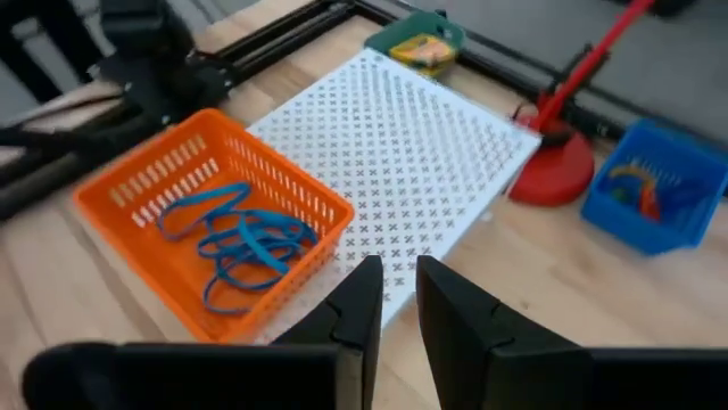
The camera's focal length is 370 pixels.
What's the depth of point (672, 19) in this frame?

228.4 centimetres

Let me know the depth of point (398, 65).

40.4 centimetres

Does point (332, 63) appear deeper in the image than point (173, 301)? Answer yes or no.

yes

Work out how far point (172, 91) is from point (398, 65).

33.5 centimetres

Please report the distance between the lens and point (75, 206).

46.6 centimetres

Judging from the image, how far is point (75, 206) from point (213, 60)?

29.1 centimetres

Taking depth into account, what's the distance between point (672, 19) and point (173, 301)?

315.1 centimetres

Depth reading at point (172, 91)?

52.5 centimetres

